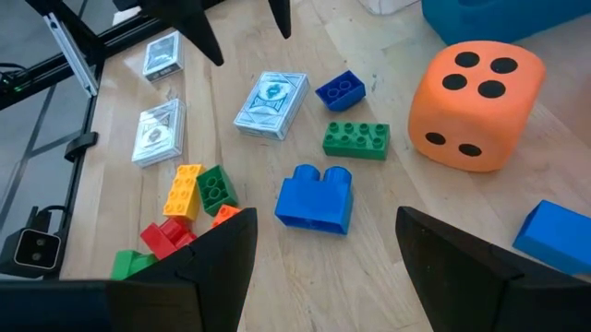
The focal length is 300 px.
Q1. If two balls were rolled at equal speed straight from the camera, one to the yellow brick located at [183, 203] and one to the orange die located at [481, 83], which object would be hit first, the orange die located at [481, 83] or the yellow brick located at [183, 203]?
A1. the orange die

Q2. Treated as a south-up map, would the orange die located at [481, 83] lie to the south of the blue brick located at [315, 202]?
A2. yes

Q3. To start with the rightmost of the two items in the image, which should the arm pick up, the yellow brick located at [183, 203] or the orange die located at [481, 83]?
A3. the orange die

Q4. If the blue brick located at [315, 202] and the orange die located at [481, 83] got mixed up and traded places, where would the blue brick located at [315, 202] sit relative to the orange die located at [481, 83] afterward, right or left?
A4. right

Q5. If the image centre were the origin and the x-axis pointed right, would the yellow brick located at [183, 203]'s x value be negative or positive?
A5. negative

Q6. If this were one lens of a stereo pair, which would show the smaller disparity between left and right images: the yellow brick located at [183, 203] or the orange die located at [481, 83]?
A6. the yellow brick

